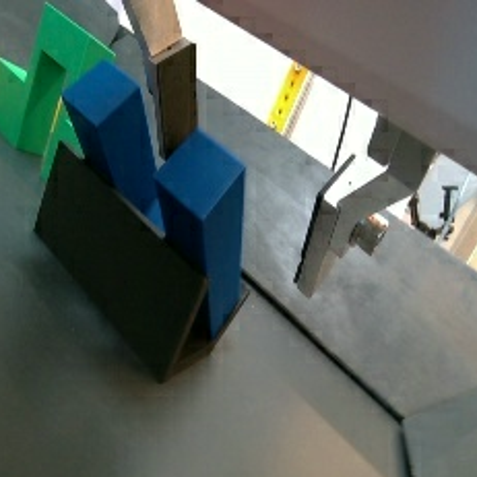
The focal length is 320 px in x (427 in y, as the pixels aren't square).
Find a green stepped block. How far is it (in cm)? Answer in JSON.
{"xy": [21, 106], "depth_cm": 29.1}
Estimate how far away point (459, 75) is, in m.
0.055
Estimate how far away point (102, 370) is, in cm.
15.2
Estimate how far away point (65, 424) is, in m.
0.120
